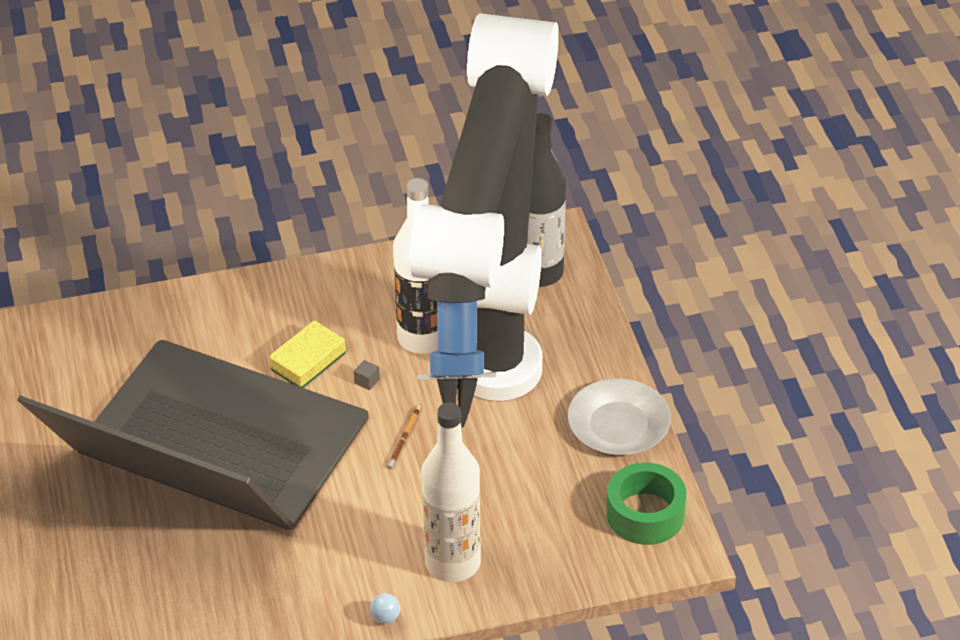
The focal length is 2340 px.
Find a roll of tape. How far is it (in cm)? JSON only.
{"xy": [640, 522], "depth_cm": 318.6}
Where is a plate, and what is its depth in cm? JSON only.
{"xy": [619, 416], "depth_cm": 338.1}
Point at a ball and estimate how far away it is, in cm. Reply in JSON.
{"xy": [384, 608], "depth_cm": 309.9}
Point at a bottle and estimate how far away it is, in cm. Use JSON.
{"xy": [547, 205], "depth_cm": 345.8}
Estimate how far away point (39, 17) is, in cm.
502.9
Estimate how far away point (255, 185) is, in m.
4.644
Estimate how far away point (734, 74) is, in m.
4.876
